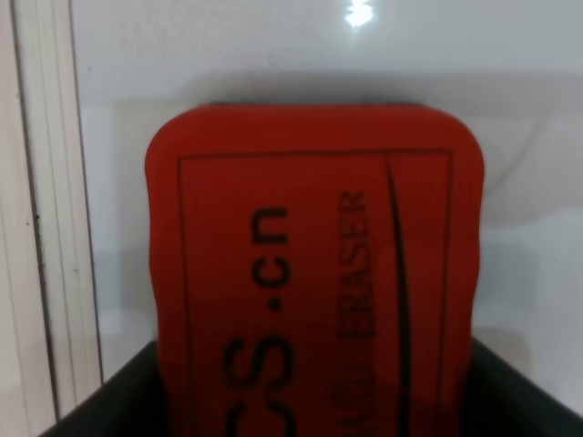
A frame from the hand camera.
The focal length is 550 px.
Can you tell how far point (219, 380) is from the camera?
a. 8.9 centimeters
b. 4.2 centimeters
a.
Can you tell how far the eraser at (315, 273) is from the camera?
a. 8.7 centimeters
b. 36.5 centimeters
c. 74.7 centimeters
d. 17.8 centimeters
a.
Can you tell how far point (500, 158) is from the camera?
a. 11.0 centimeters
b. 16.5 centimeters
a.
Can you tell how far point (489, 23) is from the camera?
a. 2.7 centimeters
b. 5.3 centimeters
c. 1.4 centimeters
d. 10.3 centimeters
d.
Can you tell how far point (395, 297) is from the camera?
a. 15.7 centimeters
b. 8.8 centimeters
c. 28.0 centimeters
b.
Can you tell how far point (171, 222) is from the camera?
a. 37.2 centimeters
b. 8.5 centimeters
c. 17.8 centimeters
b.
